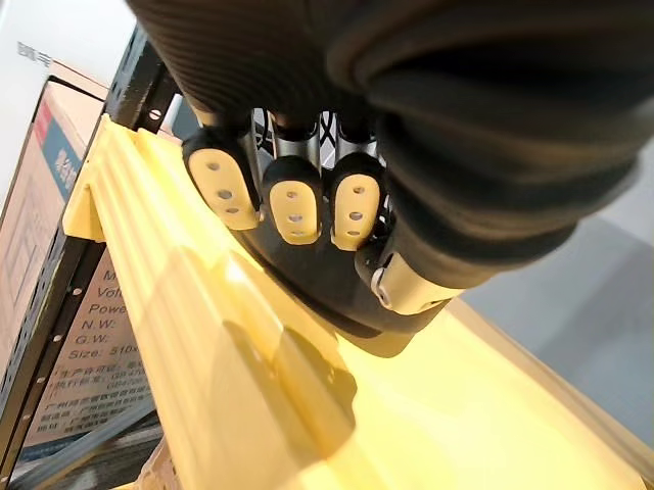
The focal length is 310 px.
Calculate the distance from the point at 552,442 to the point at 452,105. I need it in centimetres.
22.9 cm.
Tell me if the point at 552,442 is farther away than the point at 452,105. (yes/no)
Yes.
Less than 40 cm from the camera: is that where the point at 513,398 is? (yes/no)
Yes.
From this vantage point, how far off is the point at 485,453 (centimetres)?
13.8 cm.
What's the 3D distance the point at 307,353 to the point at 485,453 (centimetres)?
9.6 cm.
